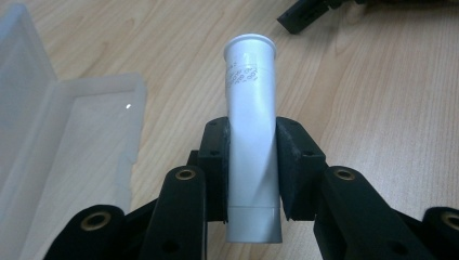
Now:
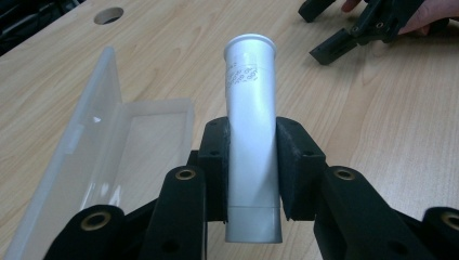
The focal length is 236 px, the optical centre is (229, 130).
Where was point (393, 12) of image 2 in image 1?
moved
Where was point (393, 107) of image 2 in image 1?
[368, 78]
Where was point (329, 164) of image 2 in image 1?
hidden
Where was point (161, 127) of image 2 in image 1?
[108, 108]
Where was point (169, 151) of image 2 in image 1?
[116, 135]
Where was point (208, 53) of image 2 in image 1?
[165, 24]
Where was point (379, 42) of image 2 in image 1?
[353, 9]
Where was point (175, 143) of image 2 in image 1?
[124, 126]
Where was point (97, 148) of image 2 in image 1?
[17, 134]
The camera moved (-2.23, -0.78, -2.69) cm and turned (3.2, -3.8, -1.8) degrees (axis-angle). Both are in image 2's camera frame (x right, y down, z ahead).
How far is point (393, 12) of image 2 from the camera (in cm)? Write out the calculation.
Match in image 1: it moved, so can't triangulate
Depth by eye ≈ 19.9 cm
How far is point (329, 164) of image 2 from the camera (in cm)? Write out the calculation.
Match in image 1: hidden, so can't triangulate
Depth by eye ≈ 19.5 cm
